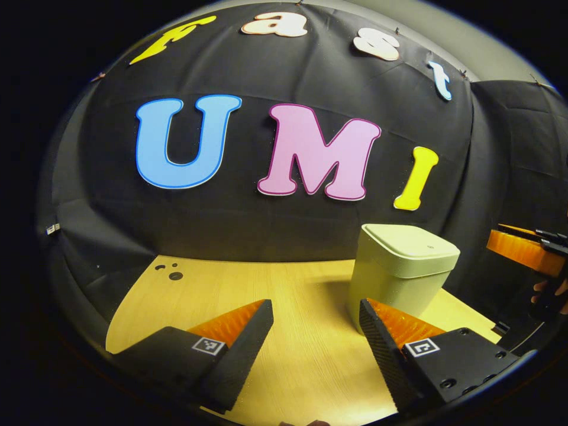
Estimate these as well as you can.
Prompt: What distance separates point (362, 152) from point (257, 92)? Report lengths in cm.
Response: About 38.2 centimeters.

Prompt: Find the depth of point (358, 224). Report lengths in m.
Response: Looks like 0.646 meters.

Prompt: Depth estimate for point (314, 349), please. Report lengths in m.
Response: Around 0.312 meters.

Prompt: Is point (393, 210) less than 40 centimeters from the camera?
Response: no

